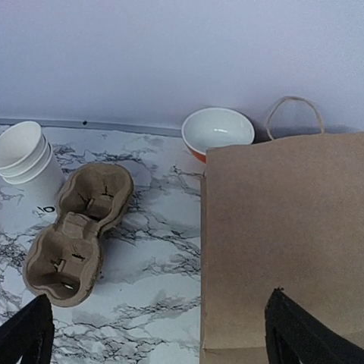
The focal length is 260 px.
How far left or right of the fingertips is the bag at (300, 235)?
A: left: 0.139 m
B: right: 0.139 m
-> B: right: 0.139 m
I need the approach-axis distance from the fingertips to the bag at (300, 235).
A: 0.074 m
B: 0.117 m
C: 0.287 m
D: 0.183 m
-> B: 0.117 m
